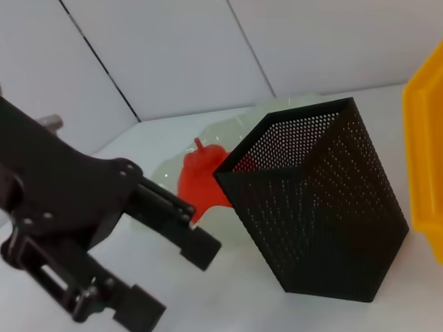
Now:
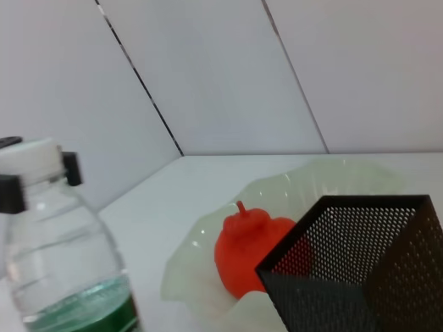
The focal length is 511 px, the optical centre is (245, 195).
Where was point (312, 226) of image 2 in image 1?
[260, 139]
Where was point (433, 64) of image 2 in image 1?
[360, 6]
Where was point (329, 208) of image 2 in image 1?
[274, 125]
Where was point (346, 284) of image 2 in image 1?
[286, 168]
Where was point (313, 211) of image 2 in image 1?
[261, 126]
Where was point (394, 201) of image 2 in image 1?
[323, 109]
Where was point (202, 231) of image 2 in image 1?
[166, 175]
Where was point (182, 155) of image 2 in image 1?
[139, 121]
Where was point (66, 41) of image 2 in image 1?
[13, 14]
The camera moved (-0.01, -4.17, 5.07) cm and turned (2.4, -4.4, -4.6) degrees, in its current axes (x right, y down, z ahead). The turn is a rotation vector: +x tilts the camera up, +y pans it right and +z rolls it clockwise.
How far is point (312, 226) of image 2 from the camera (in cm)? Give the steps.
Same point in image 1: (260, 139)
Lens distortion: small
Without the rotation = (260, 139) rotated by (-2.4, 4.4, 4.6) degrees = (303, 163)
Parallax in y = 163 - 226 = -63 px
Pixels from centre = 163 - 195 = -32 px
Depth = (focal length * move down - pixels from centre * move ahead) / parallax = (511 * (-4.17) - (-32) * 5.07) / (-63) = (-2130.87 - (-162.24)) / (-63) = -1968.63 / (-63) = 31.2 cm
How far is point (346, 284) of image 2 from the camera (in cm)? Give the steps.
Same point in image 1: (286, 168)
Lens distortion: small
Without the rotation = (286, 168) rotated by (-2.4, 4.4, 4.6) degrees = (327, 194)
Parallax in y = 194 - 284 = -90 px
Pixels from centre = 194 - 195 = -1 px
Depth = (focal length * move down - pixels from centre * move ahead) / parallax = (511 * (-4.17) - (-1) * 5.07) / (-90) = (-2130.87 - (-5.07)) / (-90) = -2125.8 / (-90) = 23.6 cm
